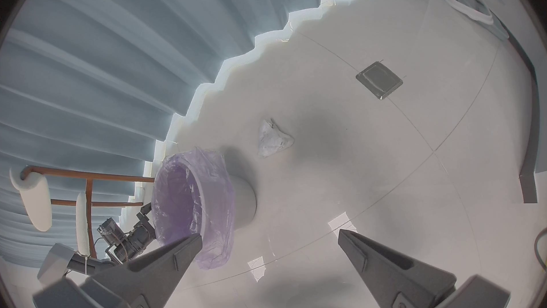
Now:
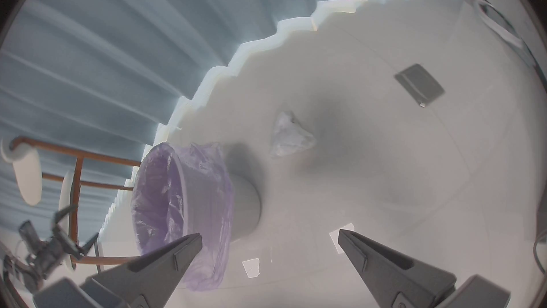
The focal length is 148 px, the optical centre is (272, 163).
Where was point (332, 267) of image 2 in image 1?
[320, 240]
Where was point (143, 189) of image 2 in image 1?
[159, 196]
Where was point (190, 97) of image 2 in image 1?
[183, 114]
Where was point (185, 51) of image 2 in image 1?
[174, 73]
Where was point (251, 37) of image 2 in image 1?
[232, 54]
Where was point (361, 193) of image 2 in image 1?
[334, 177]
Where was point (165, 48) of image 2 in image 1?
[157, 72]
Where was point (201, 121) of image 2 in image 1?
[196, 134]
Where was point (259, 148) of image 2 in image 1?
[249, 151]
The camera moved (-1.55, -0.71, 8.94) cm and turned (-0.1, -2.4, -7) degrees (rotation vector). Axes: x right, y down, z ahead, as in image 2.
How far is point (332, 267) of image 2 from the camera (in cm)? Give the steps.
Same point in image 1: (320, 240)
Lens distortion: too large to triangulate
Estimated depth ≈ 28.4 cm
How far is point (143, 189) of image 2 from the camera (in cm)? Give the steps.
Same point in image 1: (159, 196)
Lens distortion: too large to triangulate
Estimated depth ≈ 25.8 cm
